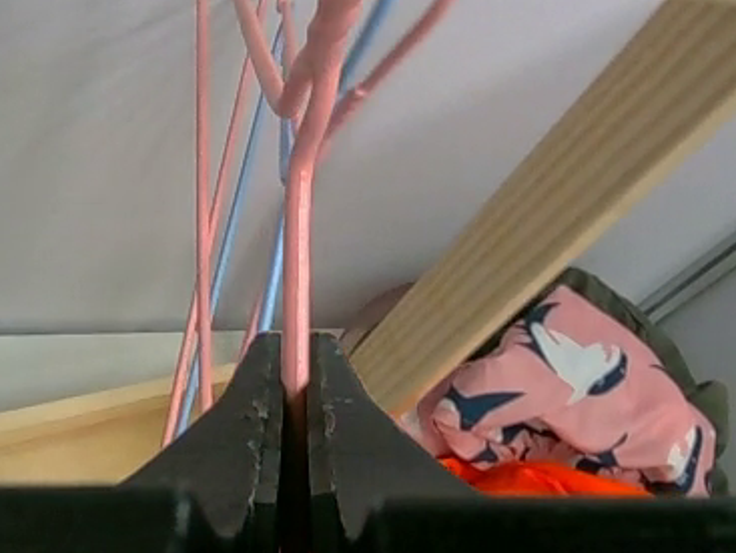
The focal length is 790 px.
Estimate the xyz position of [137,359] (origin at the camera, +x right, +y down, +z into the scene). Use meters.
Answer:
(-0.210, 0.076, 0.701)

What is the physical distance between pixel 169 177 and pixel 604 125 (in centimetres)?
32.9

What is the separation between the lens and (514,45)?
0.55m

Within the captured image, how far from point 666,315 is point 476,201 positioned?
1.535ft

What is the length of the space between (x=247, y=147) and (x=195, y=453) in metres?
0.45

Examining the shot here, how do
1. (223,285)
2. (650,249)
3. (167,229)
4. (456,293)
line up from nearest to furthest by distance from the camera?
(456,293)
(167,229)
(223,285)
(650,249)

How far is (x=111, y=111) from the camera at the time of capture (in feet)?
1.59

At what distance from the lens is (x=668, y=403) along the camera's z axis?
0.69 metres

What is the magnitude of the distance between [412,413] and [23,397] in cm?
32.3

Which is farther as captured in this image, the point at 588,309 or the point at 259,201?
the point at 588,309

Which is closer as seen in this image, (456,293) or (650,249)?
(456,293)

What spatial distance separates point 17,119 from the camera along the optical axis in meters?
0.47

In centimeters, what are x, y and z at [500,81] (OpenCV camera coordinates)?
(9.7, -14.3, 57.6)

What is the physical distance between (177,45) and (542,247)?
24.6 centimetres

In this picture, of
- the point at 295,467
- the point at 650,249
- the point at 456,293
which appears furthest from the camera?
the point at 650,249

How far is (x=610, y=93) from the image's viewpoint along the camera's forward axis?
32.5 centimetres

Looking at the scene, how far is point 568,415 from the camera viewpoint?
2.085 feet

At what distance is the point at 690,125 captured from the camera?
302 mm

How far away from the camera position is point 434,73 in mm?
547

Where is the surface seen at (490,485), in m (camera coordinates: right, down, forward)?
(0.099, 0.169, 0.645)

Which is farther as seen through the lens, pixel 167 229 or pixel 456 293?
pixel 167 229

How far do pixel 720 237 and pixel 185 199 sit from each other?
661mm

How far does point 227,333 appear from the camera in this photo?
29.99 inches
